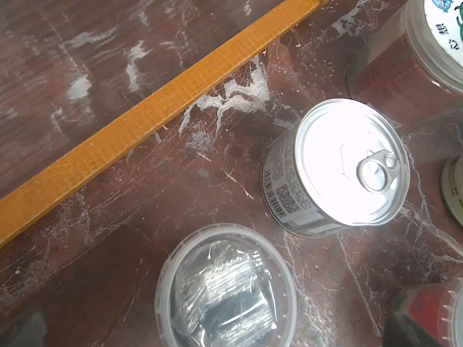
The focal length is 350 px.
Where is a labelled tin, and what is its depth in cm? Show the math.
Location: (334, 174)
Endpoints: (320, 103), (346, 228)
Apparent size = √((346 - 320)² + (228 - 103)²) = 128 px
Actual size ≈ 7.1 cm
Distance = focal length × actual size / apparent size = 350 × 7.1 / 128 = 19.4 cm
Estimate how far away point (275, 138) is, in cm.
27.2
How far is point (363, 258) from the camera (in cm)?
25.5
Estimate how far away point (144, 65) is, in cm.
26.7
